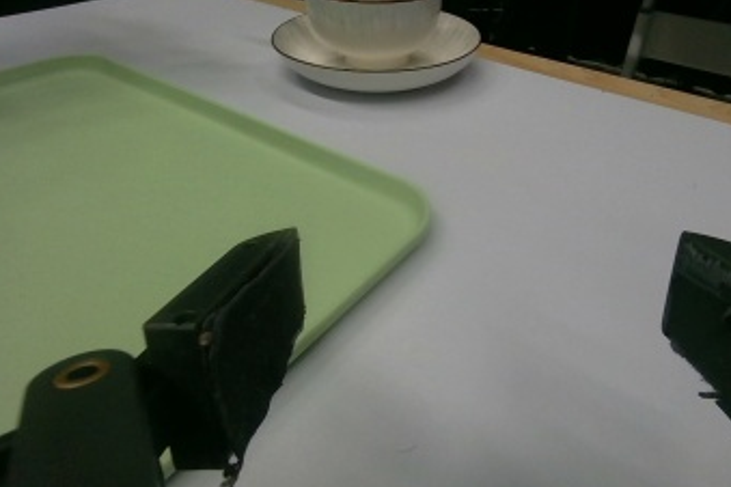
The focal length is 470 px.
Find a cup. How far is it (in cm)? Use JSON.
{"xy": [371, 26], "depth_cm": 35.4}
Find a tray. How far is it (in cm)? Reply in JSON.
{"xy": [134, 175], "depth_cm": 28.5}
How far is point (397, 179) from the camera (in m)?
0.269
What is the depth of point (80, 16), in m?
0.526
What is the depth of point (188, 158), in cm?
30.0
